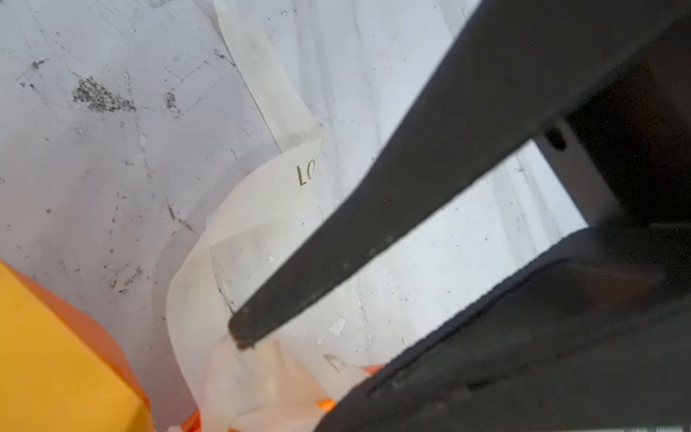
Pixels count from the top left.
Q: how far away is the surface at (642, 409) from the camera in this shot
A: That's 6.7 cm.
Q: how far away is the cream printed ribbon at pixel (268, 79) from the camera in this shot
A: That's 27.4 cm.
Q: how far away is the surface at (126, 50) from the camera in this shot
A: That's 23.9 cm.
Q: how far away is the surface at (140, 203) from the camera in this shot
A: That's 21.2 cm.
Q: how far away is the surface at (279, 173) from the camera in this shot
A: That's 25.2 cm.
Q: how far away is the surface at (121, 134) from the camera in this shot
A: That's 22.1 cm.
